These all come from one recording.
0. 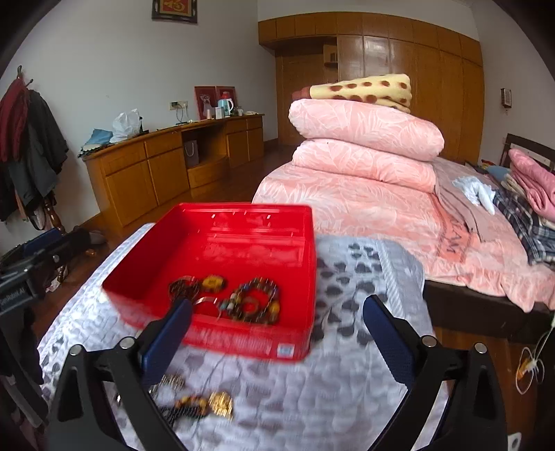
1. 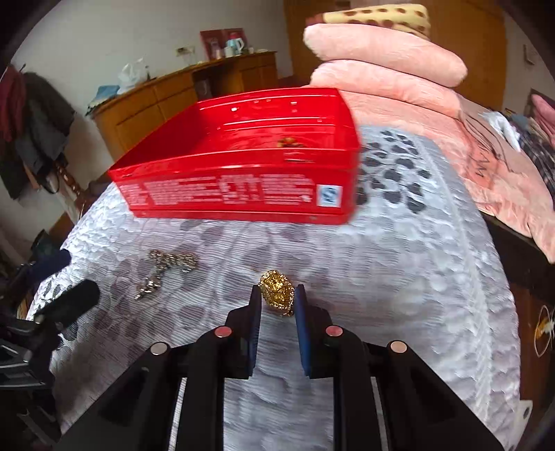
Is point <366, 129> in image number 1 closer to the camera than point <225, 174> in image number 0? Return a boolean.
true

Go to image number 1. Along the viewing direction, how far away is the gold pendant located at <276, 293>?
around 12.3 centimeters

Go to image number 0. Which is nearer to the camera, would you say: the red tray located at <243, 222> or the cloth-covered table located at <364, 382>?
the cloth-covered table

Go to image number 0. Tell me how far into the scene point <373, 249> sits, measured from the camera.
around 34.2 centimeters

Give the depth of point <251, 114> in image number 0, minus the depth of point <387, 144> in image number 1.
211.1 centimeters

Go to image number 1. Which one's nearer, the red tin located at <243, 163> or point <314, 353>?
point <314, 353>

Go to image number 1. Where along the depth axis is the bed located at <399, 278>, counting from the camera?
around 13.0 centimeters

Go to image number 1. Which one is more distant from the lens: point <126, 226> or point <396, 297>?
point <126, 226>

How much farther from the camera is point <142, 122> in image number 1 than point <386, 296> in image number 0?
87.9 centimeters

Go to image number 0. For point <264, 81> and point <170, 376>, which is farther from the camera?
point <264, 81>

